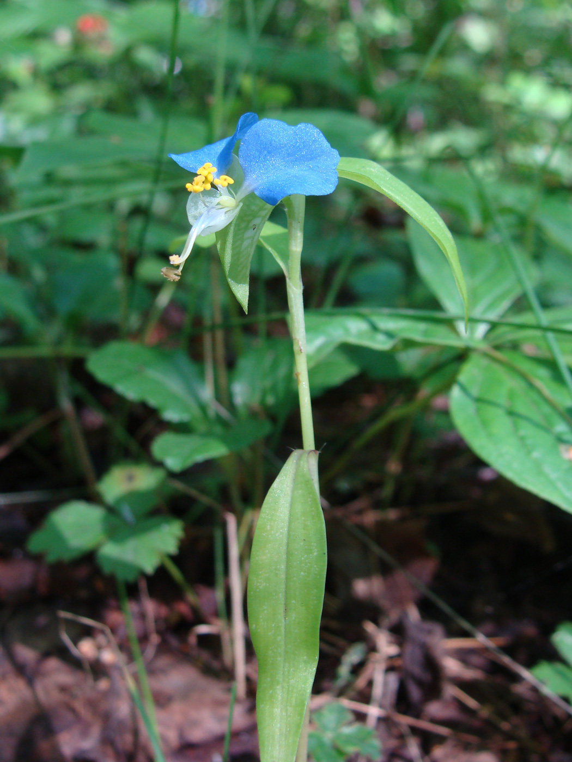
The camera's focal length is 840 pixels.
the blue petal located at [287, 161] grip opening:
1.6 cm.
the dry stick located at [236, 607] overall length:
4.6 cm.
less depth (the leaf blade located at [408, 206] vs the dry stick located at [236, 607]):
The leaf blade.
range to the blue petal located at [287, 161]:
13.3 cm.
